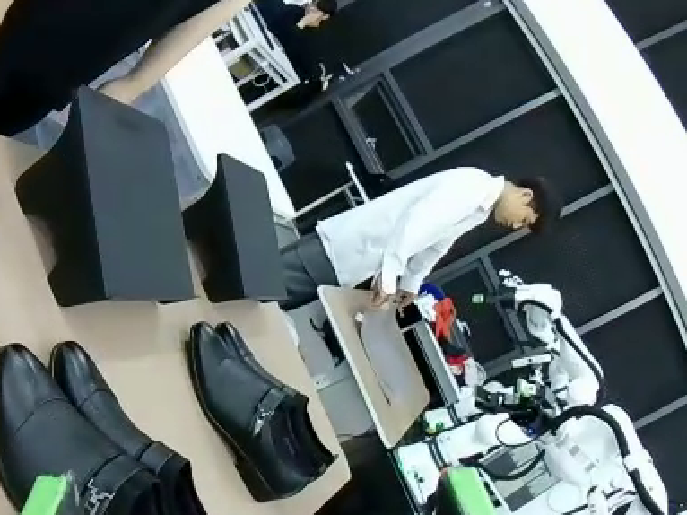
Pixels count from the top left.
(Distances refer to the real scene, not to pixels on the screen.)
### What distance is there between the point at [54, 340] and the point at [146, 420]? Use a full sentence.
The distance from the point at [54, 340] to the point at [146, 420] is 0.5 ft.

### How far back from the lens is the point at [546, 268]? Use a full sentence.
Along the camera's viewing axis, the point at [546, 268] is 15.8 ft out.

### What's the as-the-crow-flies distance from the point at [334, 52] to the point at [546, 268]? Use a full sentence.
From the point at [334, 52] to the point at [546, 268] it is 8.0 ft.

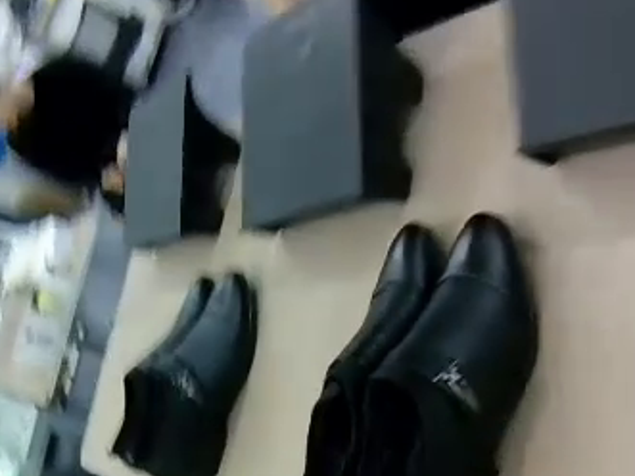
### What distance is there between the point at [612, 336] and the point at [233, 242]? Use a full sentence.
The distance from the point at [612, 336] to the point at [233, 242] is 1.9 ft.

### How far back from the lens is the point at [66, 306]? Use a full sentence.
Along the camera's viewing axis, the point at [66, 306] is 6.4 ft out.

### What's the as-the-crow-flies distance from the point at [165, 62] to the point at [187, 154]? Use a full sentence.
From the point at [165, 62] to the point at [187, 154] it is 11.0 ft.

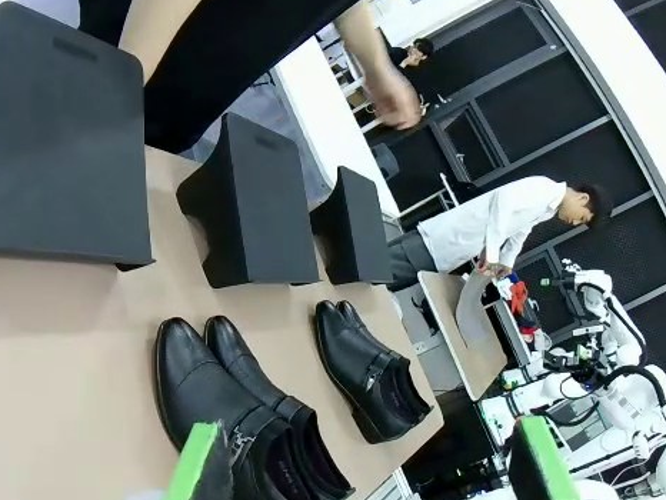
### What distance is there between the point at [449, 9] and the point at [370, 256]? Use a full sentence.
The distance from the point at [449, 9] to the point at [370, 256] is 15.2 ft.

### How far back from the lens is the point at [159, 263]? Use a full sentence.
Along the camera's viewing axis, the point at [159, 263] is 2.0 ft out.

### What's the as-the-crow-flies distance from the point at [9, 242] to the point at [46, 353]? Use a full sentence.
From the point at [9, 242] to the point at [46, 353] it is 0.4 ft.

